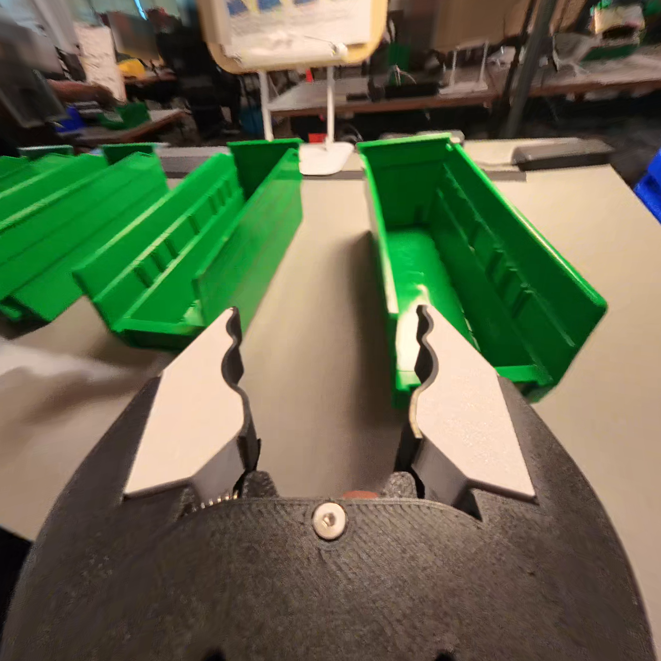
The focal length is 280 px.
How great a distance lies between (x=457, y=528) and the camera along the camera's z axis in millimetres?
50

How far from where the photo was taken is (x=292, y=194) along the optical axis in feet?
1.181

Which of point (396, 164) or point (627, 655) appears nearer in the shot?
point (627, 655)

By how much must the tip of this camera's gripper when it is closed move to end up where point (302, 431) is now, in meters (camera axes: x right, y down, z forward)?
(-0.021, 0.093, 0.062)

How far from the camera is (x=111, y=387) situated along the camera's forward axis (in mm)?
260

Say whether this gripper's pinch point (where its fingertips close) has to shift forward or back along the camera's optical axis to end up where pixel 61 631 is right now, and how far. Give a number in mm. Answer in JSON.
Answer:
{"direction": "back", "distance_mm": 112}

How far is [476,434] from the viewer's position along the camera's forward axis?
7.1 cm

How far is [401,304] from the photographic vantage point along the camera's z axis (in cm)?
29.0

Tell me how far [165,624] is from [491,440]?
7.3 centimetres

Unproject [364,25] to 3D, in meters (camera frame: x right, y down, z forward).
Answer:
(0.055, -0.498, 0.452)

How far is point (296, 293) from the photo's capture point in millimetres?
320

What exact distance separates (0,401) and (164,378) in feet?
1.053

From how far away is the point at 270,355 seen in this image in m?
0.266

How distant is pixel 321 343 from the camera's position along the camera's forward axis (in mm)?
269

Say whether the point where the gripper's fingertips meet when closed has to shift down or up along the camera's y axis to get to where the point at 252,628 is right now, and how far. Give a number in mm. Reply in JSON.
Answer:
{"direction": "down", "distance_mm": 57}

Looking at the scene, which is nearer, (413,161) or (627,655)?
(627,655)

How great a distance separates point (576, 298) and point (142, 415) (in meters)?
0.202

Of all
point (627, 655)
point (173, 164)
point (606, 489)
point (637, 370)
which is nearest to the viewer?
point (627, 655)

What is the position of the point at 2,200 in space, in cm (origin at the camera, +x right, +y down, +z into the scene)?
(-39.6, -15.6, 33.4)

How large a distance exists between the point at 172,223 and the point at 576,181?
0.566 metres

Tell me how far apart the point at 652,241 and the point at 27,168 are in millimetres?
826

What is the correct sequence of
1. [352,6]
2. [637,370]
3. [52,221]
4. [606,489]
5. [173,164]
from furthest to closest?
[173,164]
[352,6]
[52,221]
[637,370]
[606,489]

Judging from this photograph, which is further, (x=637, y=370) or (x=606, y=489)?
(x=637, y=370)

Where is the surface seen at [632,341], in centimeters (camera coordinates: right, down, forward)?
(25.7, 0.9, 23.6)

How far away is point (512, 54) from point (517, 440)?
2334 millimetres

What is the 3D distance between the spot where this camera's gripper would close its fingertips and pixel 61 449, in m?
0.254

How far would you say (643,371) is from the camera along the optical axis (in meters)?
0.217
